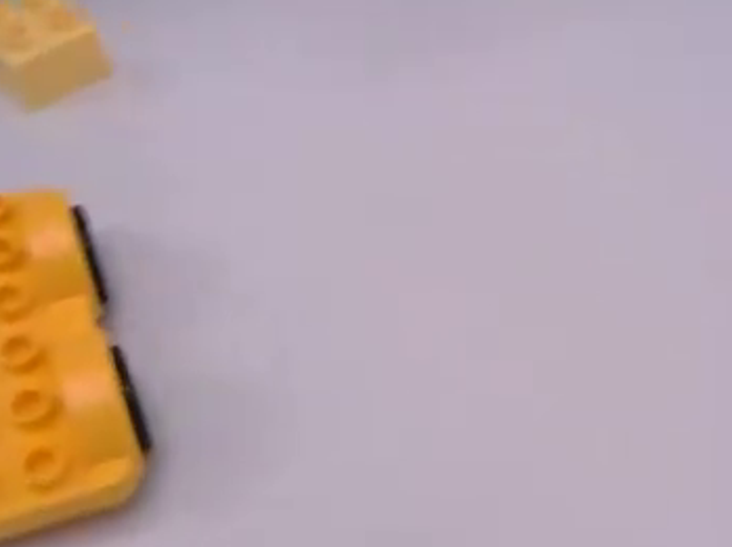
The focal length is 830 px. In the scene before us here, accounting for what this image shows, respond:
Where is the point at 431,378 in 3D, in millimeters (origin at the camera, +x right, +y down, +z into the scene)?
(18, 28, 220)

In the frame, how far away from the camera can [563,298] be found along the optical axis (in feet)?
0.792

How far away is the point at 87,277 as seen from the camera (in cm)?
20.6

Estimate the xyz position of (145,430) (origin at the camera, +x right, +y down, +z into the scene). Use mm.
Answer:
(-51, 36, 189)

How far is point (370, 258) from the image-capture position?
247mm

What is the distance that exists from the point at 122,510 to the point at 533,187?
0.161 m

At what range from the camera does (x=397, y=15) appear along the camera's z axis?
1.074 ft

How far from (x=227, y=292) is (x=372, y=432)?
0.198 feet

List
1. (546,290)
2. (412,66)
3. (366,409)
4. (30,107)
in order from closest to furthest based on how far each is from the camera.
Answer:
1. (366,409)
2. (546,290)
3. (30,107)
4. (412,66)

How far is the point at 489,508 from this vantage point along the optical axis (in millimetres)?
197

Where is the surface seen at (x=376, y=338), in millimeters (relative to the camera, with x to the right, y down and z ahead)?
(3, 18, 228)

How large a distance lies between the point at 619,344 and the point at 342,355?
79 mm

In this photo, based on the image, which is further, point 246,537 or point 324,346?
point 324,346

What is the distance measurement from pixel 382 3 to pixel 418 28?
20 millimetres

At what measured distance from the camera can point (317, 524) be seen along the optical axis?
191 millimetres

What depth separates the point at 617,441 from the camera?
211 millimetres

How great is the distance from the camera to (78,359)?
0.606 ft

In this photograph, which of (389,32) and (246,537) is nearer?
(246,537)

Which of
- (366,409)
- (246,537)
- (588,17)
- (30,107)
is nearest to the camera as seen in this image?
(246,537)

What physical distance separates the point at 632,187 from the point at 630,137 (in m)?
0.026

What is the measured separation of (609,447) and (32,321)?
0.148 metres

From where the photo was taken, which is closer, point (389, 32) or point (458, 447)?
point (458, 447)

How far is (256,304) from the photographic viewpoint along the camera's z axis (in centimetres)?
23.3
